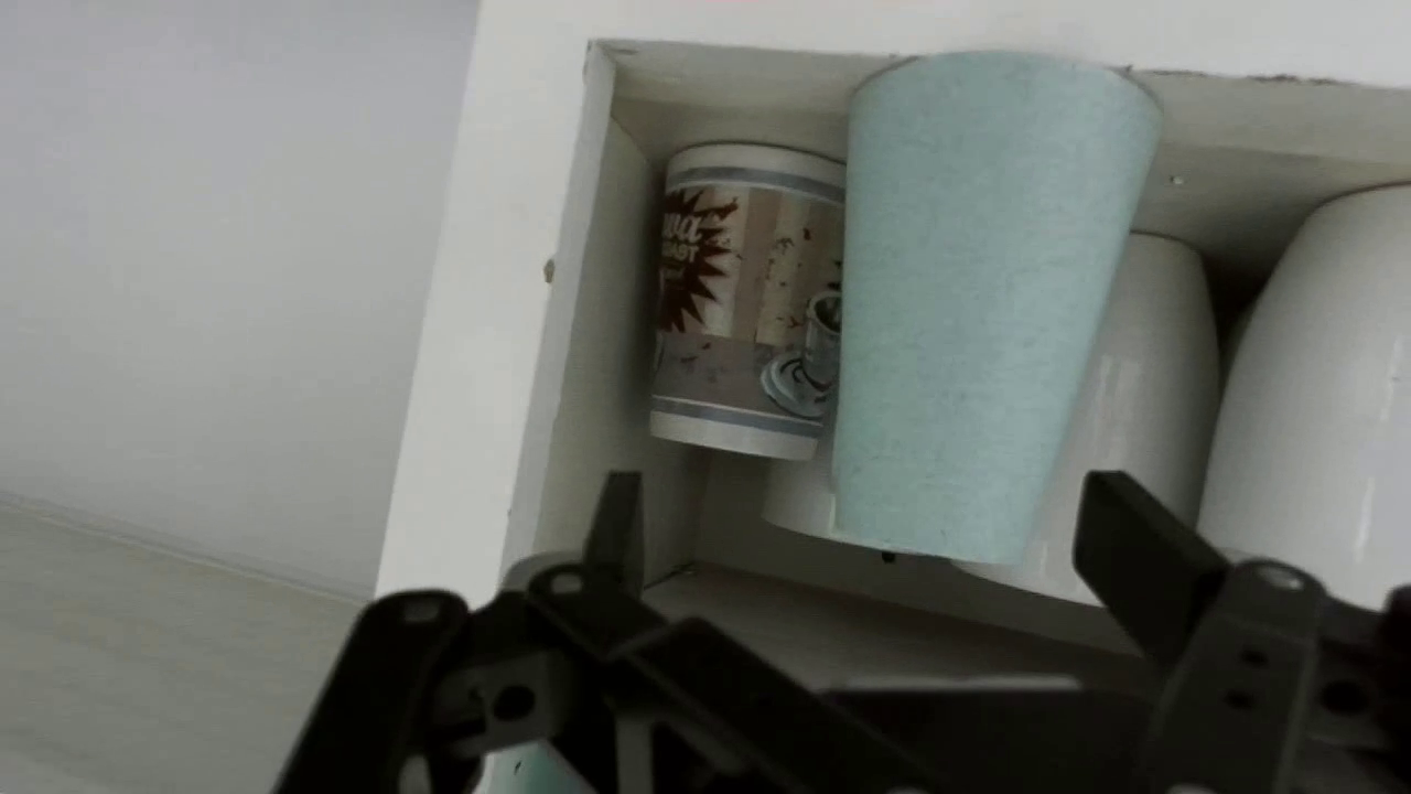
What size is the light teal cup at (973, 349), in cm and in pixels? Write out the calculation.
Physical size ≈ 13.2 cm
Edges: (946, 556), (1014, 53)
Apparent size = sqrt((1014 - 946)^2 + (556 - 53)^2) = 508 px
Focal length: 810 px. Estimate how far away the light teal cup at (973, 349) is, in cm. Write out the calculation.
Distance from the camera = focal length * physical size / apparent size = 810 * 13.2 / 508 = 21.0 cm
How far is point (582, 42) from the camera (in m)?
0.23
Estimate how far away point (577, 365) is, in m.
0.29
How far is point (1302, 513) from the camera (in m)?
0.24
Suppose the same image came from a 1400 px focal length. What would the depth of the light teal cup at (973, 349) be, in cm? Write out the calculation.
Distance from the camera = focal length * physical size / apparent size = 1400 * 13.2 / 508 = 36.4 cm
